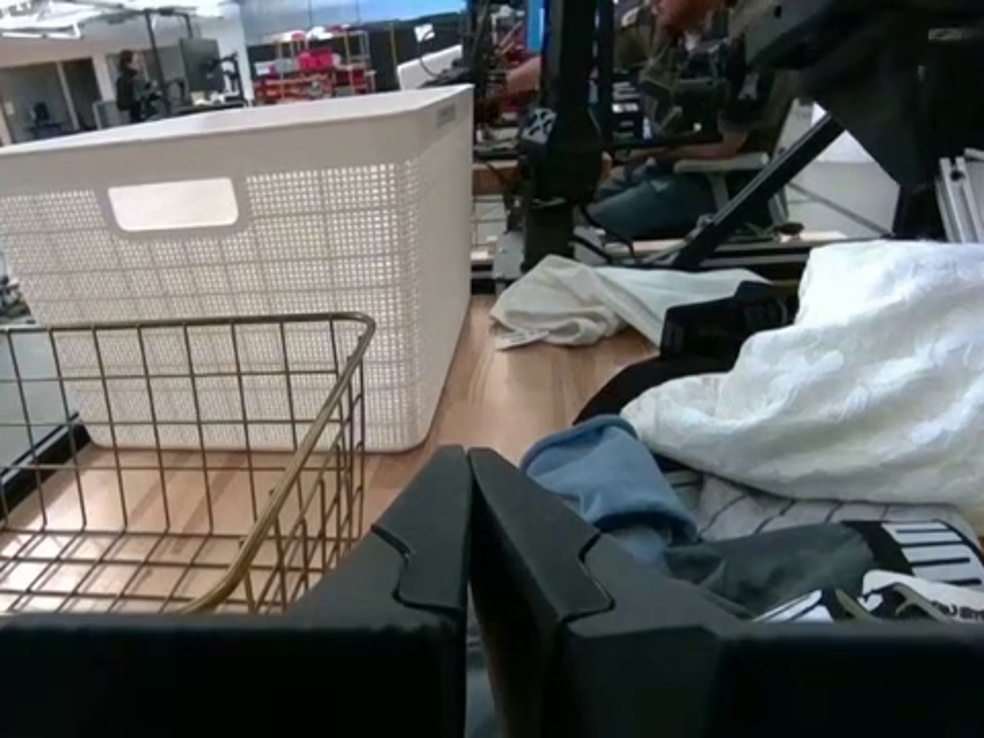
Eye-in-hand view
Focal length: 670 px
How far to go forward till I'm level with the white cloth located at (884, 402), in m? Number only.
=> 0.208
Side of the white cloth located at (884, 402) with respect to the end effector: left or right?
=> right
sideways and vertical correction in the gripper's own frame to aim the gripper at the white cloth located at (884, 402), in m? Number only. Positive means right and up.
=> 0.227, -0.070
